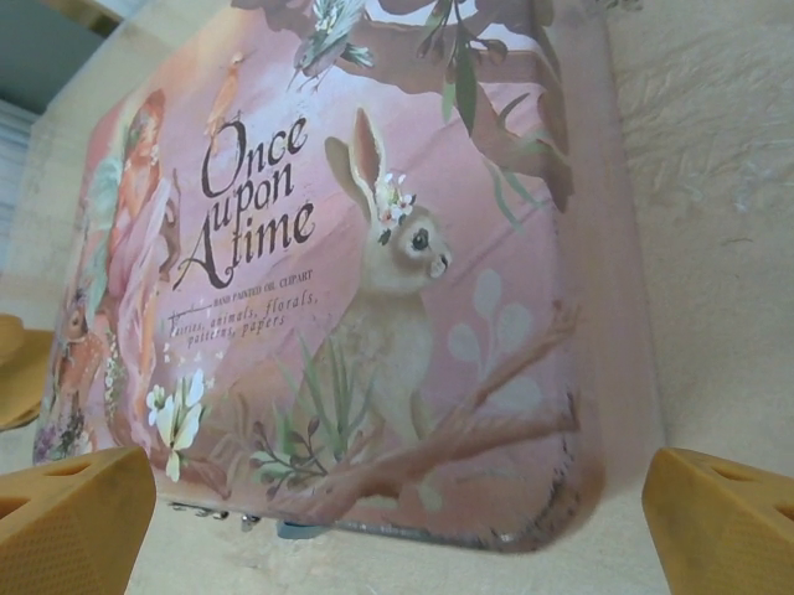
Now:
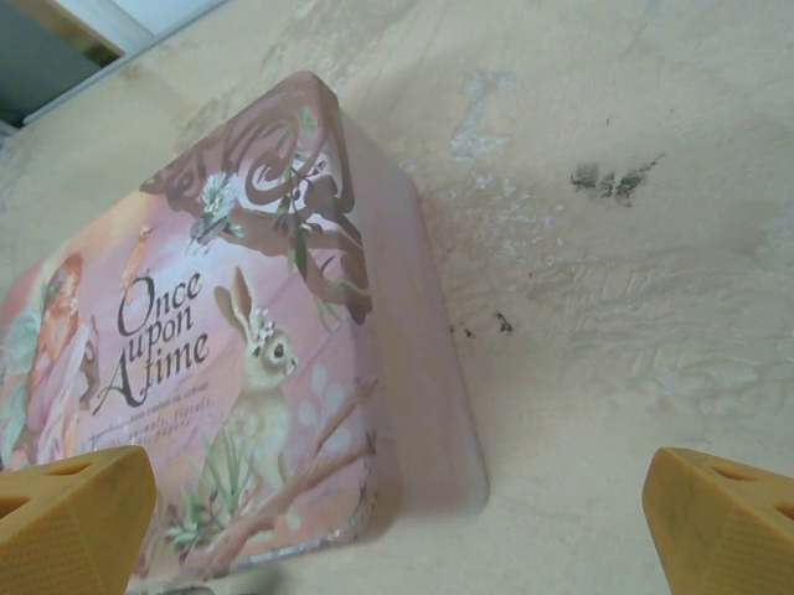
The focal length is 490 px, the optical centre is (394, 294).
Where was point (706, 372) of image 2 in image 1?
[742, 165]
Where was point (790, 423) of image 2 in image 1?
out of view
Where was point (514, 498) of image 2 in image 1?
hidden
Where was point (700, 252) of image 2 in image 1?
[727, 34]
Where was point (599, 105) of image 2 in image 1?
out of view
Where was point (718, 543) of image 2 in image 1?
on the gripper
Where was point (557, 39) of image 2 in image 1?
out of view
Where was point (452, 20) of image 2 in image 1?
out of view
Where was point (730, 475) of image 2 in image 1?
on the gripper
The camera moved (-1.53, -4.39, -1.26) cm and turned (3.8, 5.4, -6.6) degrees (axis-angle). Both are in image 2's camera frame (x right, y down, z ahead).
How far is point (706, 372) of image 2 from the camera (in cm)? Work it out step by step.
In image 1: (742, 165)
Lens distortion: small
With the camera's turn undone = (742, 165) rotated by (-3.8, -5.4, 6.6) degrees = (683, 241)
Disparity in y = 241 − 372 = -131 px
Pixels from centre = 241 − 294 = -53 px
Depth = (focal length × move down − pixels from centre × move ahead) / disparity = (490 × (-4.39) − (-53) × (-1.26)) / (-131) = (-2151.1 − 66.78) / (-131) = -2217.88 / (-131) = 16.9 cm
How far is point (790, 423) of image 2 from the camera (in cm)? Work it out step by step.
In image 1: out of view, so can't triangulate
Depth ≈ 15.0 cm
